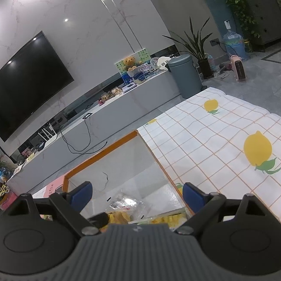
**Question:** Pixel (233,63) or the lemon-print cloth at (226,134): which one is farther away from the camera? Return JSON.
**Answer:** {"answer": "pixel (233,63)"}

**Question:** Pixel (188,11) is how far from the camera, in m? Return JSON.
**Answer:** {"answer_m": 1.438}

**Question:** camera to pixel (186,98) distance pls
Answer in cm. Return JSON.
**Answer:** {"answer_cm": 152.2}

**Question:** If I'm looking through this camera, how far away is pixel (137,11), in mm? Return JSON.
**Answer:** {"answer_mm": 1351}

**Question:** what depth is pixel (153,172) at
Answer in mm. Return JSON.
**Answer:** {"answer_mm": 393}

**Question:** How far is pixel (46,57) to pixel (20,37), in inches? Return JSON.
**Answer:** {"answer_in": 19.1}

